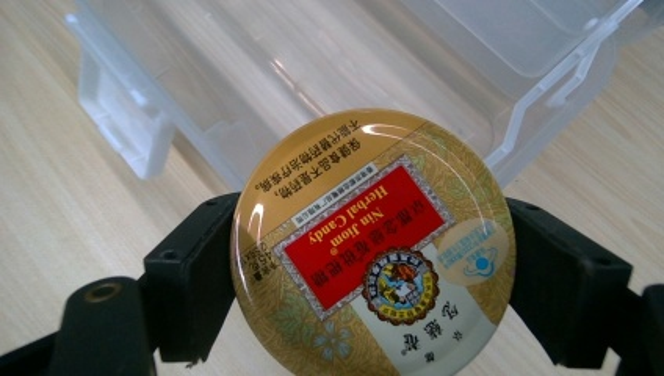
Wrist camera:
Depth reading at the glossy candy tin near column 368, row 242 (centimeters)?
7.1 centimetres.

For my depth test, please say which of the spot at pixel column 243, row 262 and the spot at pixel column 523, row 171 is the farther object.
The spot at pixel column 523, row 171.

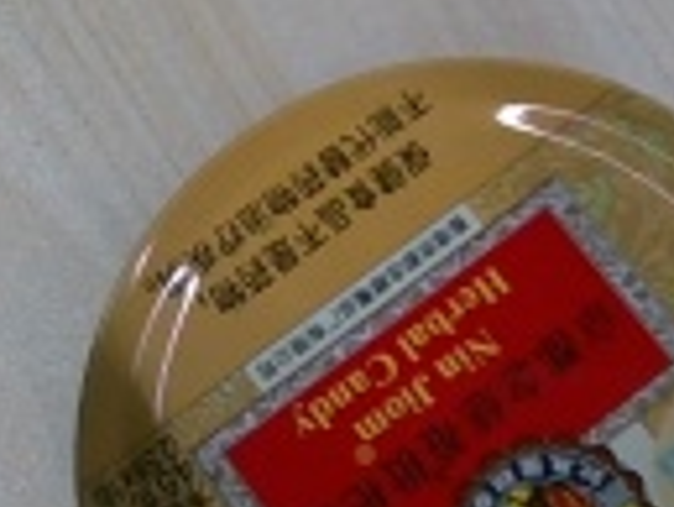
Depth reading at the round gold candy tin near column 478, row 452 (centimeters)?
9.8 centimetres.

For my depth test, please say which of the spot at pixel column 195, row 389 and the spot at pixel column 96, row 211 is the farther object.
The spot at pixel column 96, row 211.

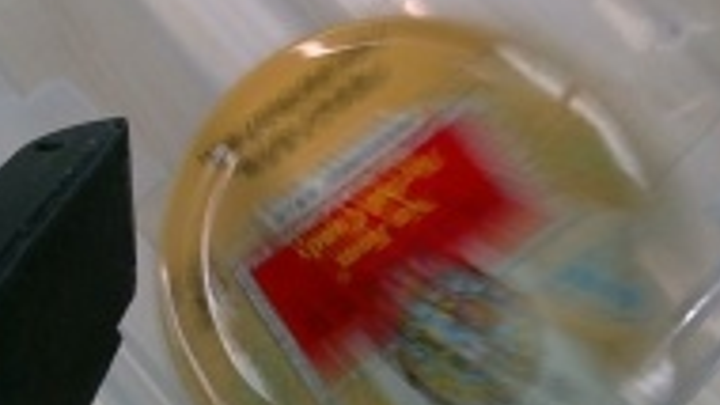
Depth reading at the spot at pixel column 176, row 73 (centimeters)?
22.6 centimetres.

